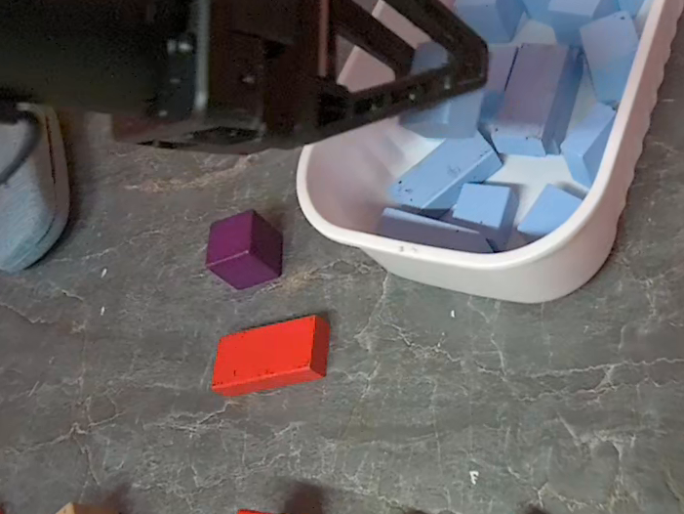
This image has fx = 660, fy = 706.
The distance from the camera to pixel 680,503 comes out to 9.4 inches.
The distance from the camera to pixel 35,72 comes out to 6.8 inches.
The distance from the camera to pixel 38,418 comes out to 18.3 inches.
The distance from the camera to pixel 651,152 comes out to 12.5 inches.
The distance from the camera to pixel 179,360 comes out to 16.8 inches.
